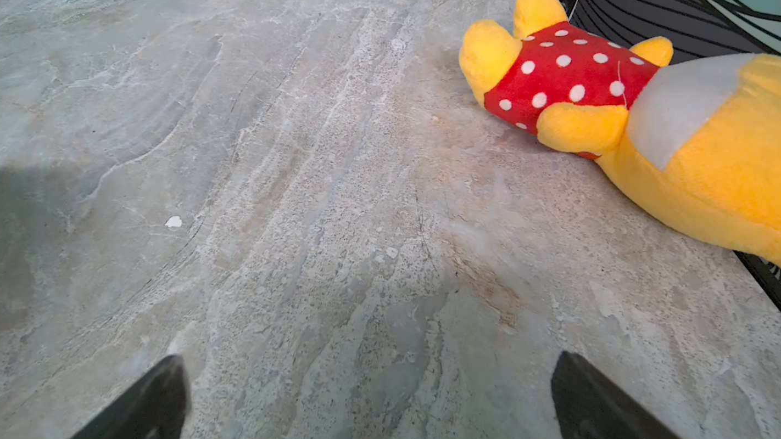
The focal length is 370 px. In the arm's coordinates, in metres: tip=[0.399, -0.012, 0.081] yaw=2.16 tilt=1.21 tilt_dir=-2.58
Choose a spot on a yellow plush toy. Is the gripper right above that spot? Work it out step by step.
Yellow plush toy: pixel (728, 140)
Where the gripper would land: (350, 434)
Offset right in the image ≈ 0.164 m
Offset up in the image ≈ 0.094 m
Image right, in the arm's axes = (cos(yaw), sin(yaw)) = (cos(2.16), sin(2.16)) = (-0.556, 0.831)
Image up, in the arm's axes = (-sin(yaw), cos(yaw)) = (-0.831, -0.556)
Move = offset right × image right + offset up × image up = 0.164 × (-0.556, 0.831) + 0.094 × (-0.831, -0.556) = (-0.169, 0.084) m
Goal = tip + move = (0.399, -0.012) + (-0.169, 0.084) = (0.230, 0.072) m
Length of the move = √((-0.169)² + 0.084²) = 0.189 m
Lined up (within 0.02 m)? 0.189 ≥ 0.02, so no
